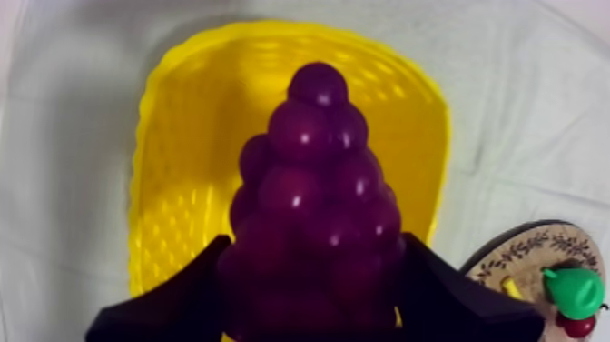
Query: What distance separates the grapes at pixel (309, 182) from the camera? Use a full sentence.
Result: The grapes at pixel (309, 182) is at a depth of 4.1 inches.
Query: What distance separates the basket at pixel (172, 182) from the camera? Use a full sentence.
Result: The basket at pixel (172, 182) is at a depth of 9.8 inches.
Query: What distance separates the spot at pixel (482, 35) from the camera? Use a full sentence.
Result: The spot at pixel (482, 35) is at a depth of 12.2 inches.
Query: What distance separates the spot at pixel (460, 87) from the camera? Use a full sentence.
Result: The spot at pixel (460, 87) is at a depth of 12.4 inches.
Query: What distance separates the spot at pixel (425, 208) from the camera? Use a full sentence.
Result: The spot at pixel (425, 208) is at a depth of 8.6 inches.
